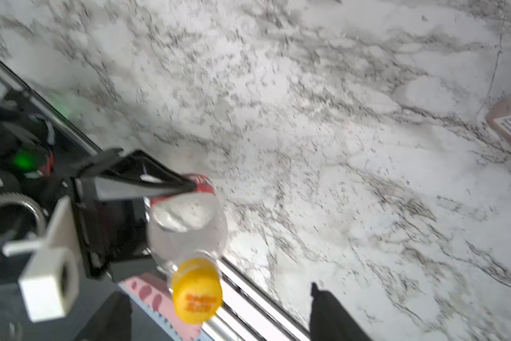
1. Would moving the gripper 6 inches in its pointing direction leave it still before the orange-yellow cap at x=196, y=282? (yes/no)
No
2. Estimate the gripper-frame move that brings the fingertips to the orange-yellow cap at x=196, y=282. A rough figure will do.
Left 0.02 metres; down 0.07 metres; forward 0.07 metres
